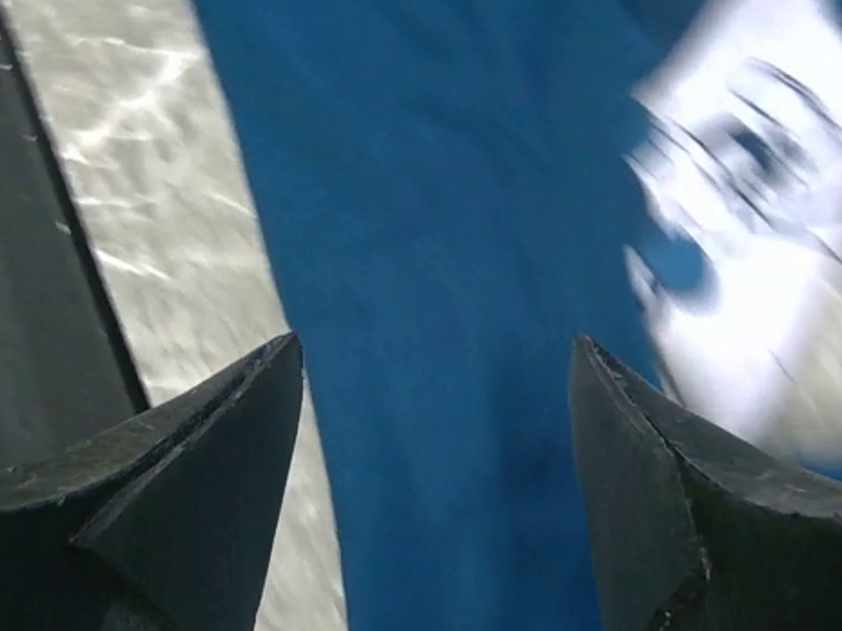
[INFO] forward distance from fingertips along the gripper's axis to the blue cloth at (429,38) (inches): 4
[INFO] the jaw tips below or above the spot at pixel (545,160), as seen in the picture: below
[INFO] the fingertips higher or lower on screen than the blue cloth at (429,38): lower
